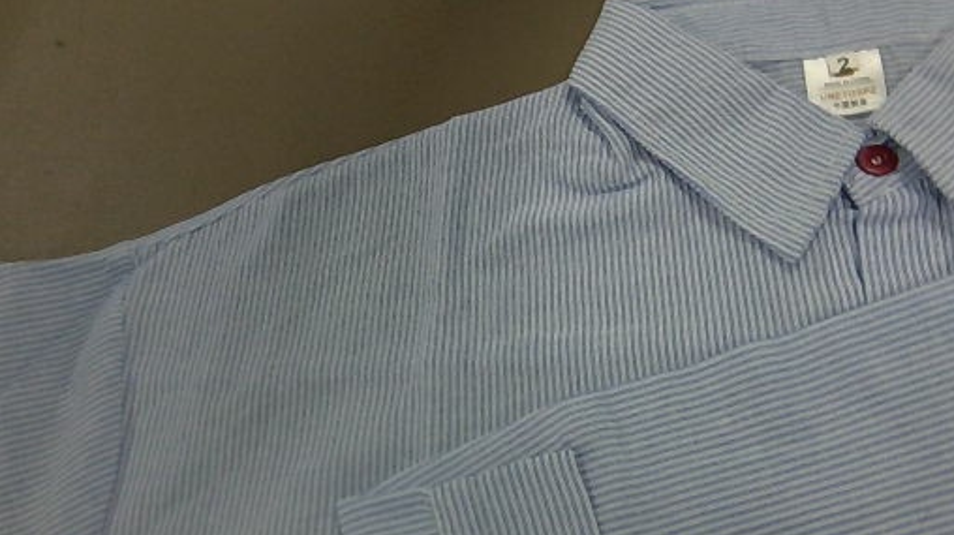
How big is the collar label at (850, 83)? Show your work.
Actual span: about 2.5 cm
Opposite edges: (808, 90), (882, 78)
Span in pixels = sqrt((882 - 808)^2 + (90 - 78)^2) = 75 px
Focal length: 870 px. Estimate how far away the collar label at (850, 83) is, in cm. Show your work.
Depth = focal length * actual span / span in pixels = 870 * 2.5 / 75 = 29.0 cm
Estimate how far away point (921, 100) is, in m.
0.29
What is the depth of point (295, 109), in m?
0.34
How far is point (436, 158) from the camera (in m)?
0.32
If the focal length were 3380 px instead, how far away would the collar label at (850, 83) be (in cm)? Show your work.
Depth = focal length * actual span / span in pixels = 3380 * 2.5 / 75 = 112.7 cm
